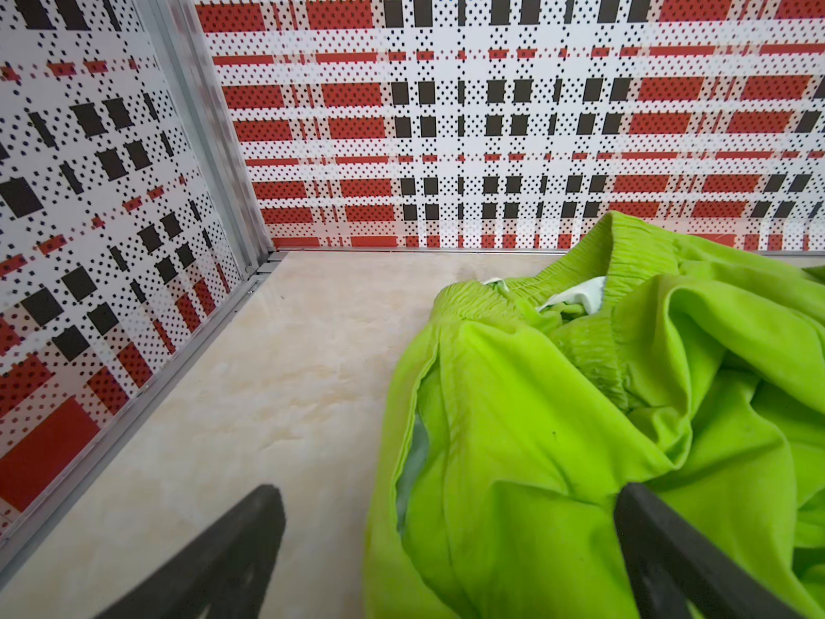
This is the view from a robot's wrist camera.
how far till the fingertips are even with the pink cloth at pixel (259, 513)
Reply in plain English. I can't see the pink cloth here.
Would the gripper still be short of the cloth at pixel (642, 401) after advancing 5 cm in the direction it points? Yes.
